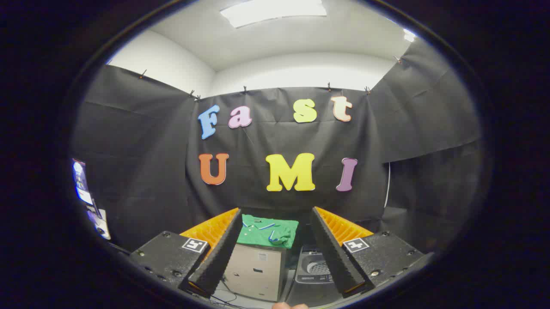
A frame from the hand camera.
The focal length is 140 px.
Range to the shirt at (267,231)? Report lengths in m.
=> 0.511
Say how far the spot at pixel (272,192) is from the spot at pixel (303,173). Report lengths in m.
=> 0.292
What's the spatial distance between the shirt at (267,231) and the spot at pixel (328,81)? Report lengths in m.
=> 1.454
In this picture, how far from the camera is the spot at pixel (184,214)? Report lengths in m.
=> 0.944
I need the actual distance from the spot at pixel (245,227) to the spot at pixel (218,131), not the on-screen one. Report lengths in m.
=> 0.997
